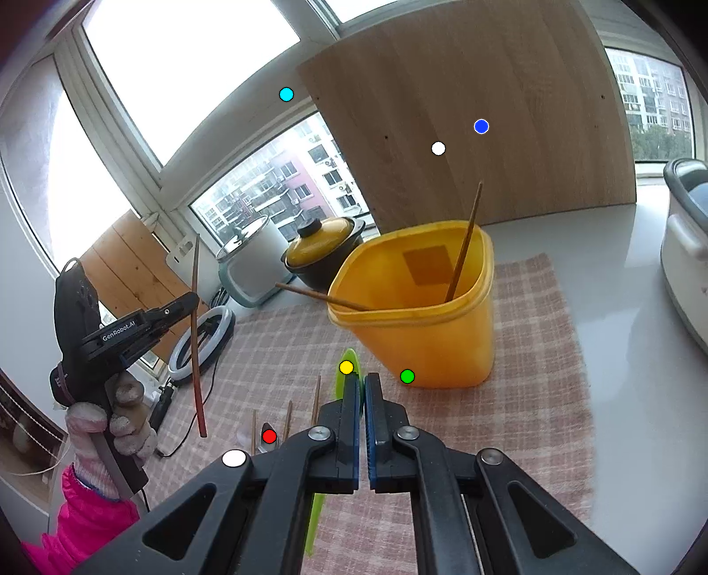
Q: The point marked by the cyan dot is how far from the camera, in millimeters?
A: 398 mm.
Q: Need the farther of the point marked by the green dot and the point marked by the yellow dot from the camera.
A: The point marked by the green dot.
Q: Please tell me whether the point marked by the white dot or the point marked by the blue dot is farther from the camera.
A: The point marked by the white dot.
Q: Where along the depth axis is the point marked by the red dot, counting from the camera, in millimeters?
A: 338 mm.
